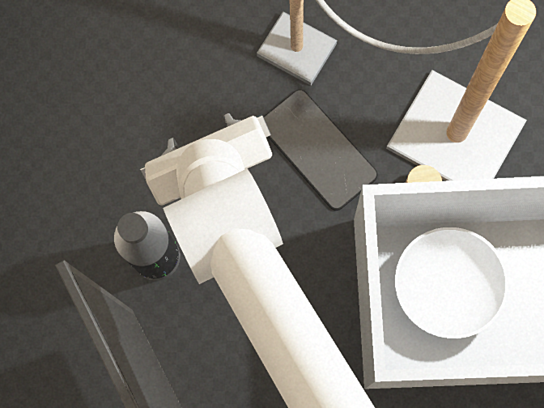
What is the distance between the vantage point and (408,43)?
4.047 ft

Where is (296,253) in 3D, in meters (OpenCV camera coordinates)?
(0.029, 0.059, 1.177)

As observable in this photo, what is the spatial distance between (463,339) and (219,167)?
461mm

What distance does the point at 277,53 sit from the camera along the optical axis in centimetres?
121.9

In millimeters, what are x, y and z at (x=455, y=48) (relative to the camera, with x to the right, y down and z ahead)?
(180, -153, 974)

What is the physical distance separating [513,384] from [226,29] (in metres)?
0.553

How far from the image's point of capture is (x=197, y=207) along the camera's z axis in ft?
2.465

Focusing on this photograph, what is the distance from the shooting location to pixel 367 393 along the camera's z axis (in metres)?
1.138

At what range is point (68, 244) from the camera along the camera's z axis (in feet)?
3.897

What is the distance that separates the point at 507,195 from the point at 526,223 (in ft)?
0.473

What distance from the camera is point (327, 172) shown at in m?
1.190

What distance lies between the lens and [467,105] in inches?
41.87

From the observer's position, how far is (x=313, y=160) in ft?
3.918

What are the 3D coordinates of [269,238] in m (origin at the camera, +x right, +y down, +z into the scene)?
(-0.002, 0.026, 0.757)

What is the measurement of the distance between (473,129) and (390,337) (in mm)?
269

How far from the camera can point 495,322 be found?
45.26 inches

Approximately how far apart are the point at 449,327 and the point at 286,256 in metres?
0.206

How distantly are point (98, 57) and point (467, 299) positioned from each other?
1.785ft
